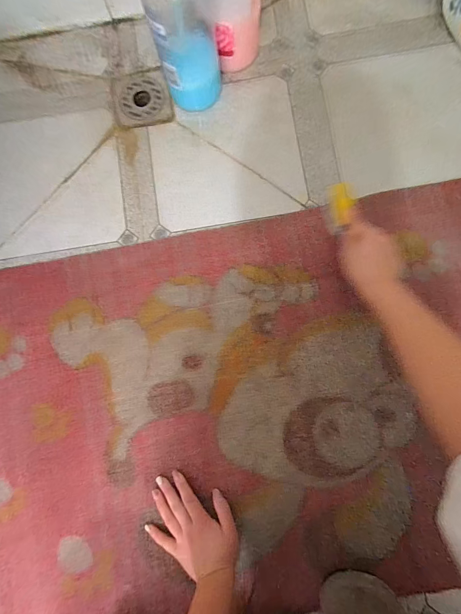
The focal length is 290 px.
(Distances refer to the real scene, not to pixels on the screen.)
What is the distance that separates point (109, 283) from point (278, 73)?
45.7 centimetres

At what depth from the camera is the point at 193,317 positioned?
44.8 cm

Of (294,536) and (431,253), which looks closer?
(294,536)

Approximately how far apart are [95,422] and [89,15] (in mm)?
716

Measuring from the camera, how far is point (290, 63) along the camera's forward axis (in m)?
0.490

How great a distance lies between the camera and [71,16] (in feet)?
1.702

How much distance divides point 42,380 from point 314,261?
47.1cm

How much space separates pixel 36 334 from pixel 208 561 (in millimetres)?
415

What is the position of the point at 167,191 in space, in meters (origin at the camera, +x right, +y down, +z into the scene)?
(-0.106, -0.193, 0.477)

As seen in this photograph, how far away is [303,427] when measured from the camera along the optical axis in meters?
0.429

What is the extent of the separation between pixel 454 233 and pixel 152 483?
1.973ft

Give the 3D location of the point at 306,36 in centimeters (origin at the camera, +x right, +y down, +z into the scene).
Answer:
(13.1, -46.7, 49.3)

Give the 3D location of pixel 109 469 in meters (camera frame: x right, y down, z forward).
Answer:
(-0.182, 0.246, 0.431)

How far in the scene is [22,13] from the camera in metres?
0.508

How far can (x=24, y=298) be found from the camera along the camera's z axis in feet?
1.520

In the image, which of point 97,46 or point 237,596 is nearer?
point 237,596

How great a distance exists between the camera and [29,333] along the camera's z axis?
18.07 inches

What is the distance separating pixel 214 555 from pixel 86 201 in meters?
0.569

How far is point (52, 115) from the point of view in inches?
19.74

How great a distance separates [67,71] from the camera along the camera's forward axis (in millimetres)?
512

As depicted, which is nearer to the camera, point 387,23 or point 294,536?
point 294,536
